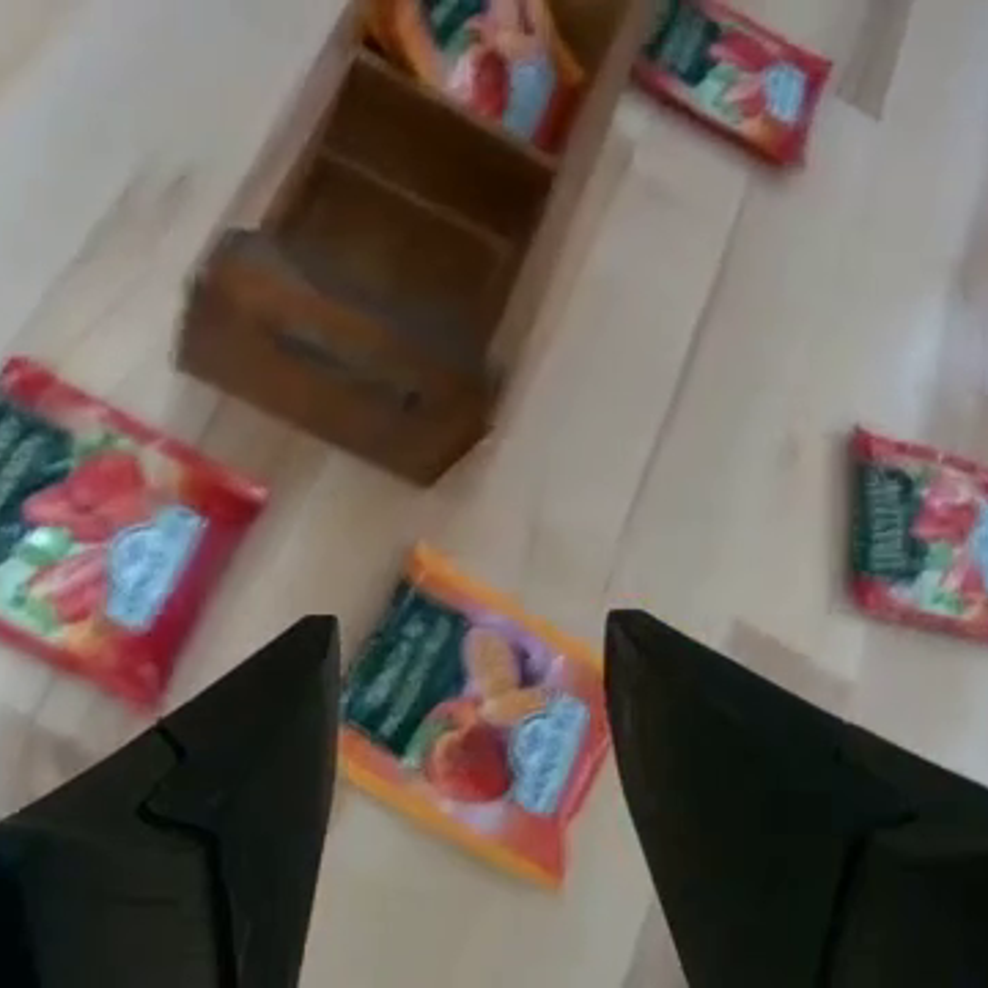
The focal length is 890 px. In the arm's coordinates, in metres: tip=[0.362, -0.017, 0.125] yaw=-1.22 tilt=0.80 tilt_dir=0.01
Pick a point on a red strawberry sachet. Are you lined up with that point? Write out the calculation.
Red strawberry sachet: at (67, 539)
Going straight down, the gripper lands at: (275, 766)
Gap right in the picture ≈ -0.055 m
Gap up in the picture ≈ 0.050 m
Picture right, in the arm's axes = (cos(yaw), sin(yaw)) = (cos(-1.22), sin(-1.22)) = (0.344, -0.939)
Picture up, in the arm's axes = (-sin(yaw), cos(yaw)) = (0.939, 0.344)
Move = gap right × picture right + gap up × picture up = -0.055 × (0.344, -0.939) + 0.050 × (0.939, 0.344) = (0.028, 0.069) m
Goal = tip + move = (0.362, -0.017) + (0.028, 0.069) = (0.390, 0.052) m
Distance to move = √(0.028² + 0.069²) = 0.074 m
Lined up (within 0.02 m)? 0.074 ≥ 0.02, so no
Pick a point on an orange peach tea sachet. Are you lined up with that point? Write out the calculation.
Orange peach tea sachet: at (476, 695)
Going straight down, the gripper lands at: (275, 766)
Gap right in the picture ≈ 0.052 m
Gap up in the picture ≈ 0.019 m
Picture right, in the arm's axes = (cos(yaw), sin(yaw)) = (cos(-1.22), sin(-1.22)) = (0.344, -0.939)
Picture up, in the arm's axes = (-sin(yaw), cos(yaw)) = (0.939, 0.344)
Move = gap right × picture right + gap up × picture up = 0.052 × (0.344, -0.939) + 0.019 × (0.939, 0.344) = (0.036, -0.042) m
Goal = tip + move = (0.362, -0.017) + (0.036, -0.042) = (0.398, -0.059) m
Distance to move = √(0.036² + (-0.042)²) = 0.055 m
Lined up (within 0.02 m)? 0.055 ≥ 0.02, so no
